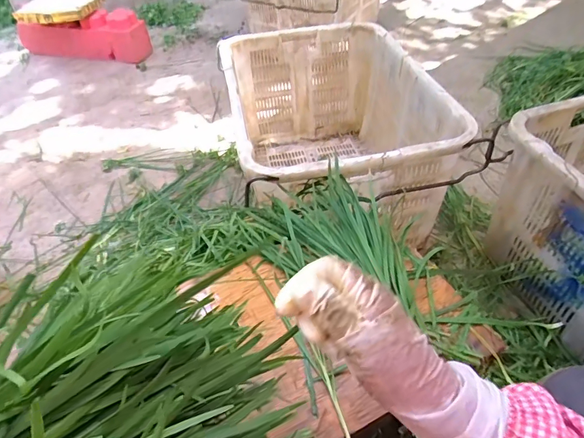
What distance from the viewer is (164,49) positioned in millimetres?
1822

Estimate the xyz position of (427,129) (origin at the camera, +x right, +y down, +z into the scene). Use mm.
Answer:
(310, -204, 940)

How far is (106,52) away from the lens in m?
1.73

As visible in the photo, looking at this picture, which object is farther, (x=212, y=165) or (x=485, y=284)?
(x=212, y=165)

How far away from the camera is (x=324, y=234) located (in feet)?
2.15

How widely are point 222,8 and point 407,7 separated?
0.93m

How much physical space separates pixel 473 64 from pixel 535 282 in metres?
1.03

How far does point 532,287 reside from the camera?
2.695 feet

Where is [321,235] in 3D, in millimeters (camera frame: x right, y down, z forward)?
(47, 26, 654)

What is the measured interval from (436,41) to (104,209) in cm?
143.8

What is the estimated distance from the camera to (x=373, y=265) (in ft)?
1.88

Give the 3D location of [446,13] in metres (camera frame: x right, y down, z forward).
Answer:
(0.709, -0.941, 1.880)

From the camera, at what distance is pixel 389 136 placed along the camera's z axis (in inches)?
45.53

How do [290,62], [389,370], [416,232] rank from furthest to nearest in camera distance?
[290,62] → [416,232] → [389,370]

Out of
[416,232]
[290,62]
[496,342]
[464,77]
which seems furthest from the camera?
[464,77]

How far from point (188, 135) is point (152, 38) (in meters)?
0.83

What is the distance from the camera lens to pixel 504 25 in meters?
1.76

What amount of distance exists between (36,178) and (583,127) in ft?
4.70

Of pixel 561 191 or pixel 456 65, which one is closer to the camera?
pixel 561 191

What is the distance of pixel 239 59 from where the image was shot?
3.740 feet

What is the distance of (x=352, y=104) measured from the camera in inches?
50.97

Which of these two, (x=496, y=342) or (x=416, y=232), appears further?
(x=416, y=232)

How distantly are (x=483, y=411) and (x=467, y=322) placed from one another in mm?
314
